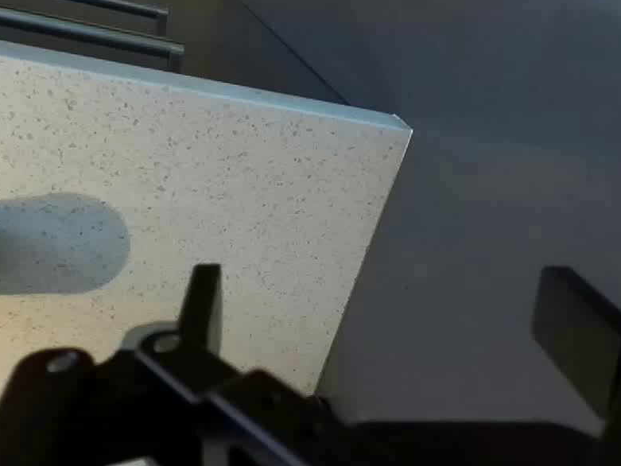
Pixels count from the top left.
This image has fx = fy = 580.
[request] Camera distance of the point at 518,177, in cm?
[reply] The point at 518,177 sits about 35.7 cm away.
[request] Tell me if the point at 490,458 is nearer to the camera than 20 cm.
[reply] Yep.
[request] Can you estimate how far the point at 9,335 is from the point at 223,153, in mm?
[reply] Roughly 222 mm.
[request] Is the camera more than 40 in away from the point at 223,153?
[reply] Nope.
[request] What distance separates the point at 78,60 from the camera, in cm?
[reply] Looks like 37.0 cm.
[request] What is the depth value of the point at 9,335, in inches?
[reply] Close to 17.3 in.
